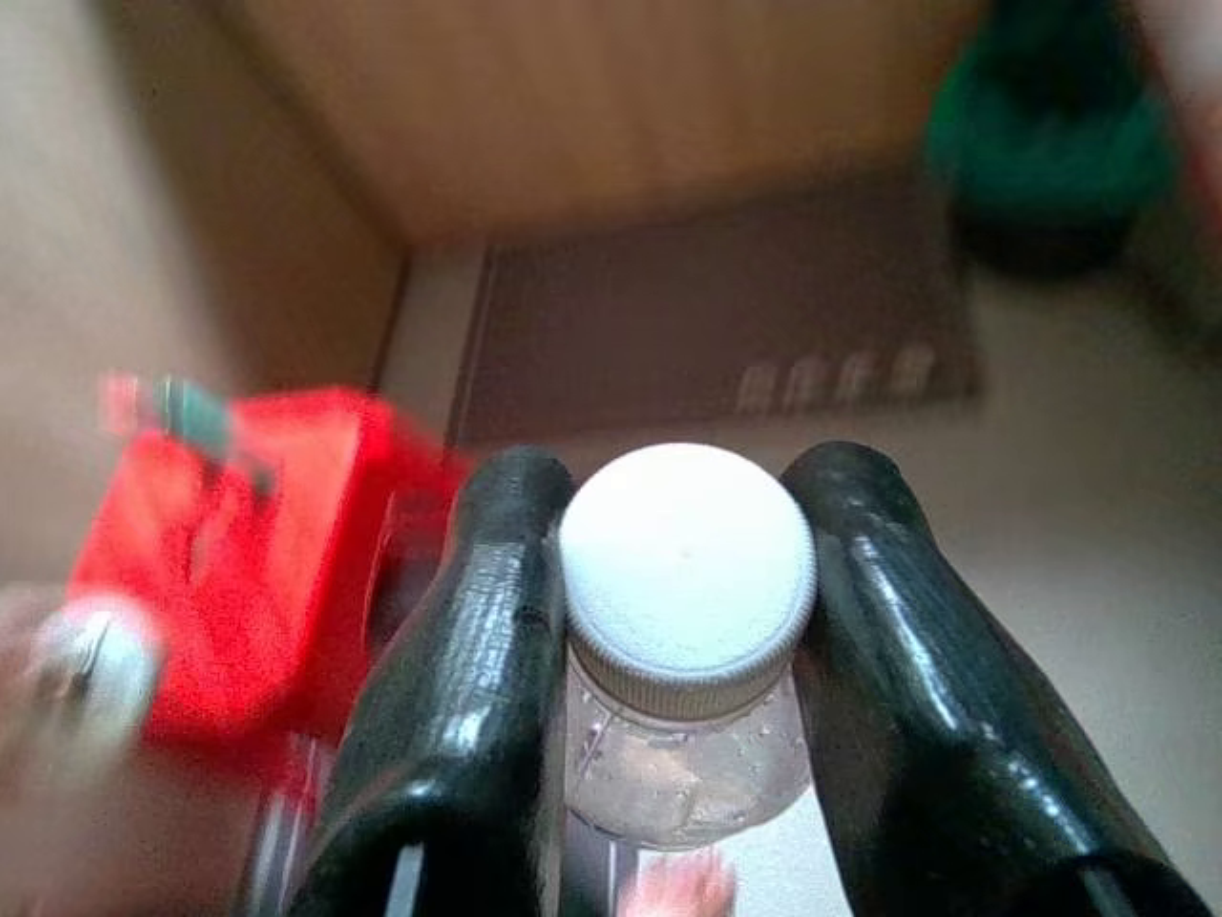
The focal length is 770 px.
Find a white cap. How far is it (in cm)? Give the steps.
Location: (684, 543)
Edge pixels: (687, 444), (687, 719)
Size in the image = 719 − 444 = 275 px
True size ≈ 3.1 cm
Distance from the camera = focal length × true size ÷ size in the image = 770 × 3.1 ÷ 275 = 8.7 cm
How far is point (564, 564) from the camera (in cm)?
8.1
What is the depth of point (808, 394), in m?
1.053
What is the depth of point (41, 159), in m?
0.832
